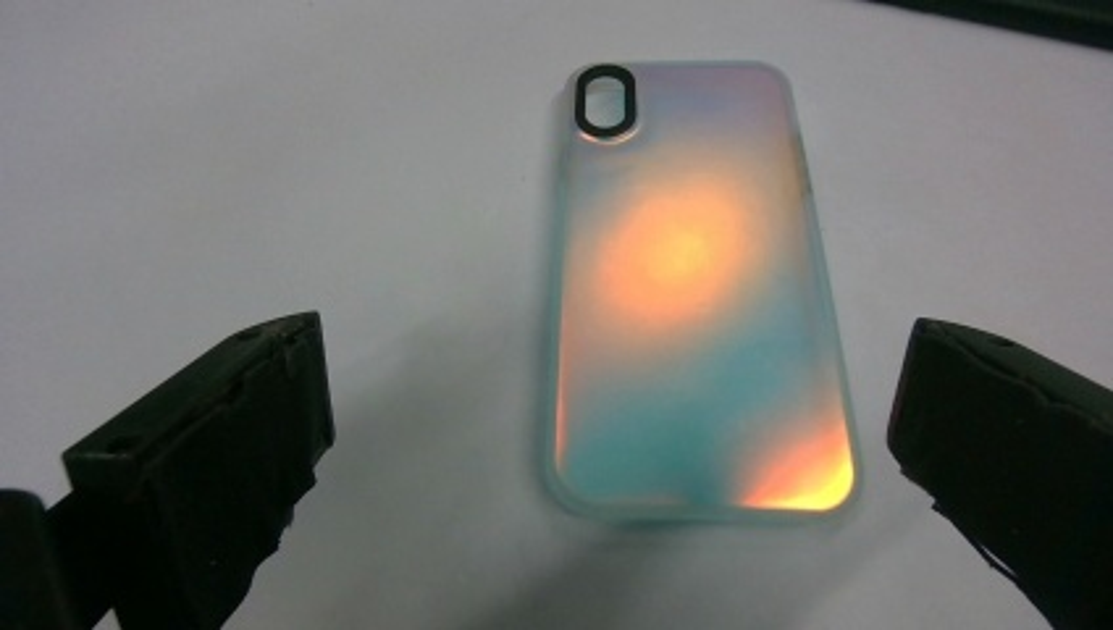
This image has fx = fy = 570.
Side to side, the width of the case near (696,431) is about 78 mm.
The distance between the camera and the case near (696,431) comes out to 147 mm.
